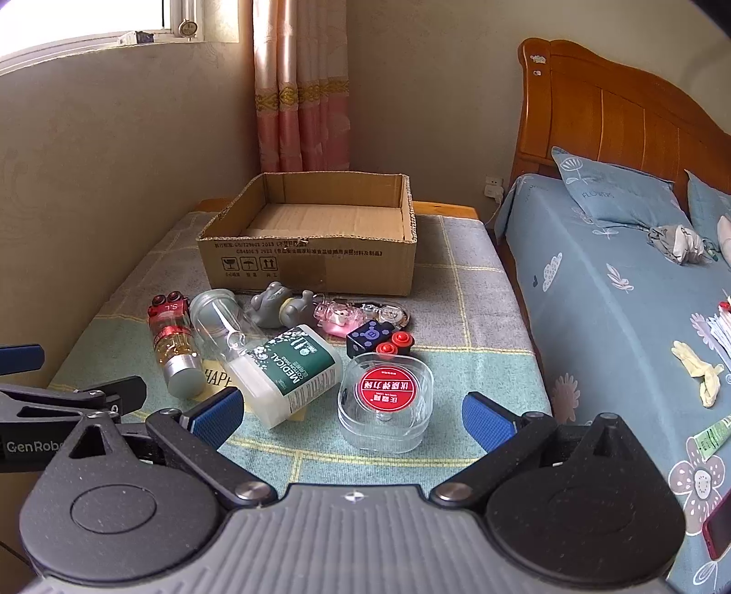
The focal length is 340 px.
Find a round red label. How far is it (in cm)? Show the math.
Location: (387, 388)
Edges: (357, 386), (416, 391)
Size in pixels = √((416 − 357)² + (391 − 386)²) = 59 px
Physical size ≈ 4.7 cm
Distance = focal length × physical size / size in pixels = 340 × 4.7 / 59 = 27.1 cm
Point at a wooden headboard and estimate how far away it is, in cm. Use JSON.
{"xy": [590, 106], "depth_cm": 96.5}
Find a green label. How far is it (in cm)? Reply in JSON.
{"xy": [290, 359], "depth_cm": 28.0}
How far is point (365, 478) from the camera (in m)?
0.244
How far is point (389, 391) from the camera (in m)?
0.259
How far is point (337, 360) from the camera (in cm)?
29.0
